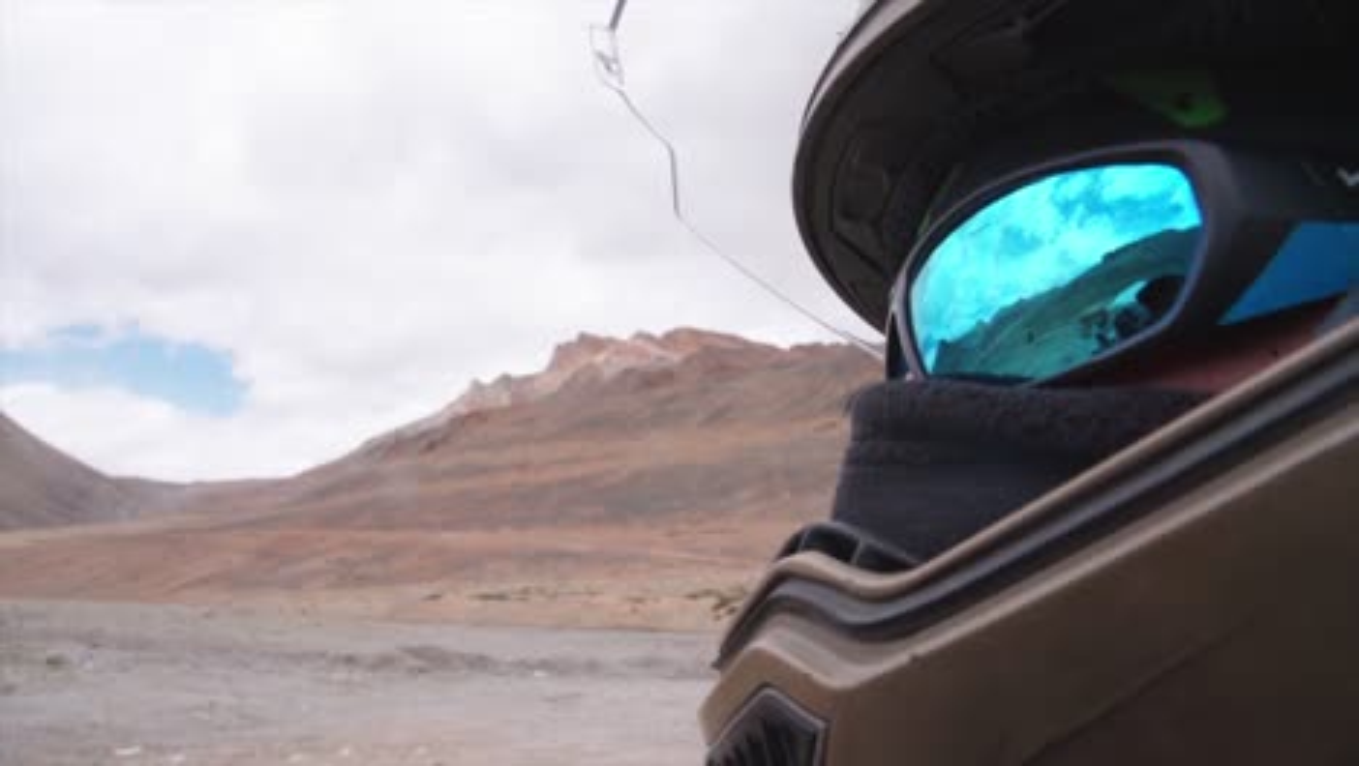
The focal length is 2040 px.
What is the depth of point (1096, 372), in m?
0.362
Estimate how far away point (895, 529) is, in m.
0.351
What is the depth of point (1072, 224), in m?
0.375
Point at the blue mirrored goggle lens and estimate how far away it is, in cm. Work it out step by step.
Position in the image: (1055, 274)
Edge pixels: (916, 343), (1197, 204)
Span in the image = sqrt((1197 - 916)**2 + (343 - 204)**2) = 313 px
Physical span ~ 5.8 cm
Distance = focal length * physical span / span in the image = 2040 * 5.8 / 313 = 37.8 cm
